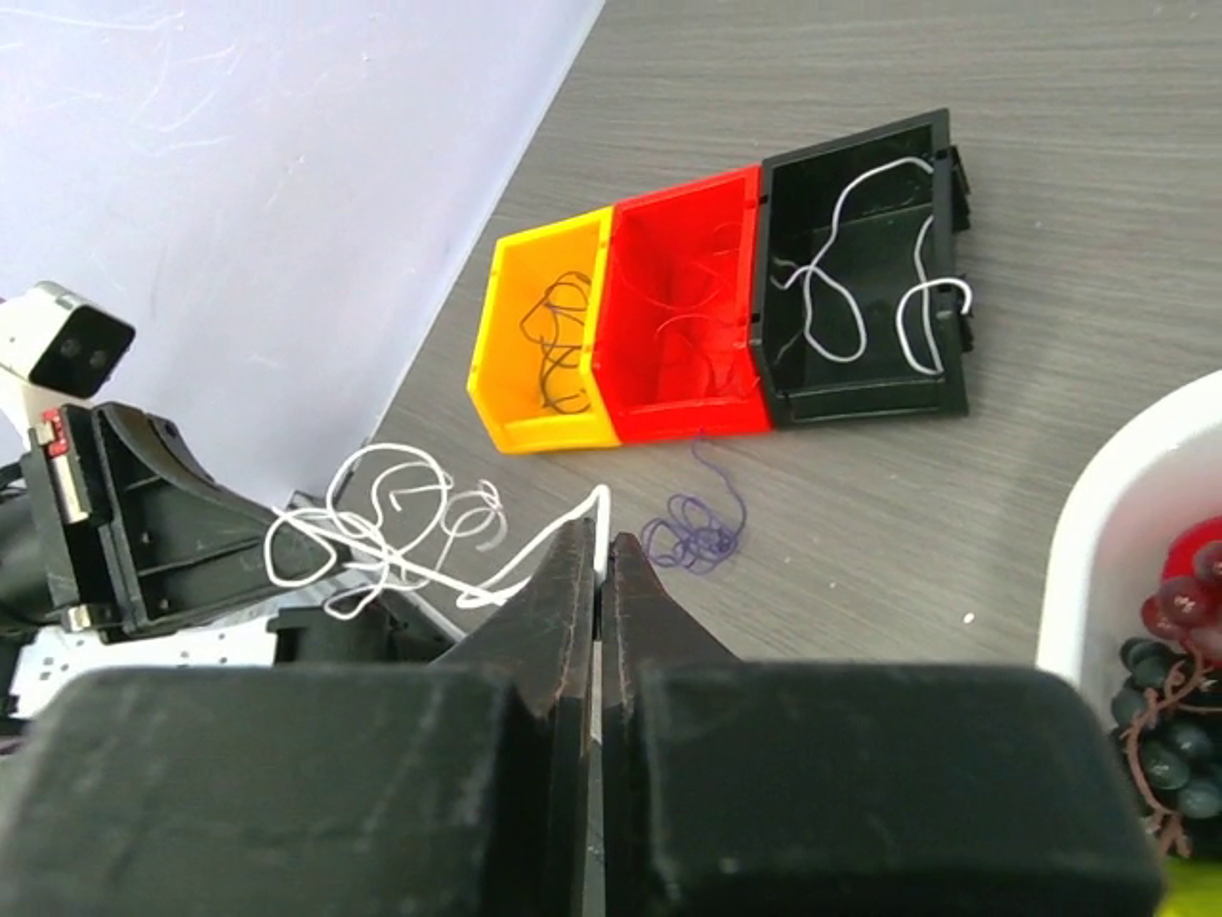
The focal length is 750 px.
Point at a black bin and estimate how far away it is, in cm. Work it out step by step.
Location: (884, 211)
Edge pixels: (858, 133), (862, 414)
Apparent size = √((862 - 858)² + (414 - 133)²) = 281 px
Actual size ≈ 17.9 cm
Depth = focal length · actual size / apparent size = 750 · 17.9 / 281 = 47.8 cm
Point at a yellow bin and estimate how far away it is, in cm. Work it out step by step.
Location: (531, 386)
Edge pixels: (538, 228), (545, 450)
Apparent size = √((545 - 538)² + (450 - 228)²) = 222 px
Actual size ≈ 18.3 cm
Depth = focal length · actual size / apparent size = 750 · 18.3 / 222 = 61.8 cm
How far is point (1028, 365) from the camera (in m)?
0.45
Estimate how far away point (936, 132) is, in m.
0.44
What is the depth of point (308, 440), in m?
0.81
